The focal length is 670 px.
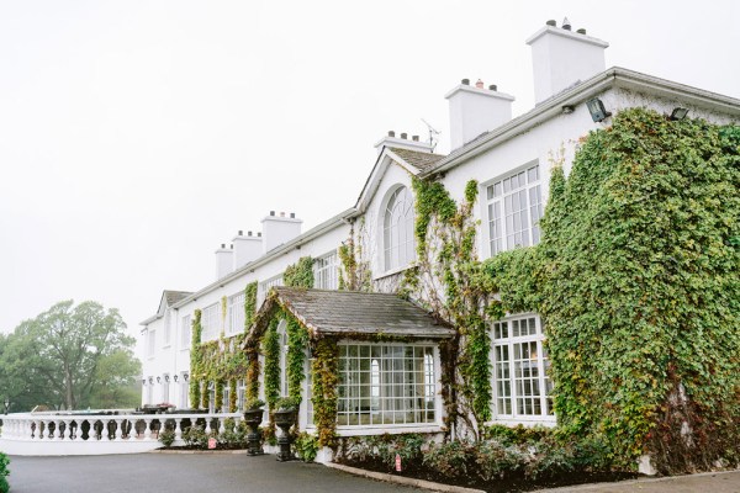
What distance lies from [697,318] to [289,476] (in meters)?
7.55

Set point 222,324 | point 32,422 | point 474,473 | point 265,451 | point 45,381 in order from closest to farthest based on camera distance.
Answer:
point 474,473 → point 265,451 → point 32,422 → point 222,324 → point 45,381

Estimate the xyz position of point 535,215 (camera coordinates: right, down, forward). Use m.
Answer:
(3.25, -0.62, 13.08)

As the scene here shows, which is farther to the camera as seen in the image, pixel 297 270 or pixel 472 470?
pixel 297 270

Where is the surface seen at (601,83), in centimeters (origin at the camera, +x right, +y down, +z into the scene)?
(392, -277, 1131)

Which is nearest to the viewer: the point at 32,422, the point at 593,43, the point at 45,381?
the point at 593,43

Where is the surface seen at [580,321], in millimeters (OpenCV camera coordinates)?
(3547, 1259, 11258)

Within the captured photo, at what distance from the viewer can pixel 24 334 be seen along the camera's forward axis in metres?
65.8

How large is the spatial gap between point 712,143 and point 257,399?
12.1 meters

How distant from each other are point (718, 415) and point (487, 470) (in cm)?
385

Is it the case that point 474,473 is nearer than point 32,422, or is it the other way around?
point 474,473

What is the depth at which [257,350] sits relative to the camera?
58.9 feet

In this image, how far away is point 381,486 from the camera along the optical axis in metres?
10.7

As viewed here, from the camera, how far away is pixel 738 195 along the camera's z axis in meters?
12.1

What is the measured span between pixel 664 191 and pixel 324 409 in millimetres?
7735

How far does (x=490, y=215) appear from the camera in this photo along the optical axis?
14.4 m

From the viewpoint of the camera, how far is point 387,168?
1781cm

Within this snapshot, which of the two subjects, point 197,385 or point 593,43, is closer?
point 593,43

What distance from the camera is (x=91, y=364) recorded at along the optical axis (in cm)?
6900

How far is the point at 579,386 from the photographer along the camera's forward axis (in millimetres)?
11297

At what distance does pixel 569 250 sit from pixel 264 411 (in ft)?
32.8

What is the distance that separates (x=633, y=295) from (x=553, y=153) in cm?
335

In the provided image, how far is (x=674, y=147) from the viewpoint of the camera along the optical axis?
37.8 feet
